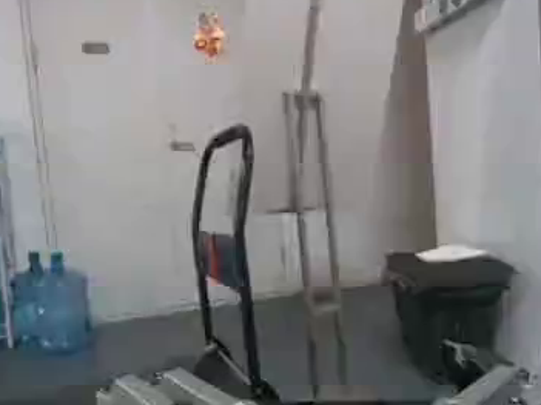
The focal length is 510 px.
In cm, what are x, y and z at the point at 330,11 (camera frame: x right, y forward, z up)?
(18.4, 155.6, 57.0)

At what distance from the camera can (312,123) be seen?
1.606 m

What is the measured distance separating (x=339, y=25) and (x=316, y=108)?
0.850ft

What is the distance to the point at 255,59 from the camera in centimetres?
149.8

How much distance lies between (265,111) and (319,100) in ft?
0.615

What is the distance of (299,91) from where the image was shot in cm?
156.9

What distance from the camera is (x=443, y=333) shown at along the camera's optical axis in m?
1.824

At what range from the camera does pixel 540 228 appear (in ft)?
5.195

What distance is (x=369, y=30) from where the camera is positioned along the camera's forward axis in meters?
1.631

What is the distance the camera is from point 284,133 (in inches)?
61.66

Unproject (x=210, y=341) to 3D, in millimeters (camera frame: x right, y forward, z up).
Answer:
(-192, 1650, -450)

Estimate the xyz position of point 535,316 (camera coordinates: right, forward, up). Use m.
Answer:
(0.897, 1.636, -0.384)

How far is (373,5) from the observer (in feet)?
5.295

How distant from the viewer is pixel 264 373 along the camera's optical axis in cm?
209.9
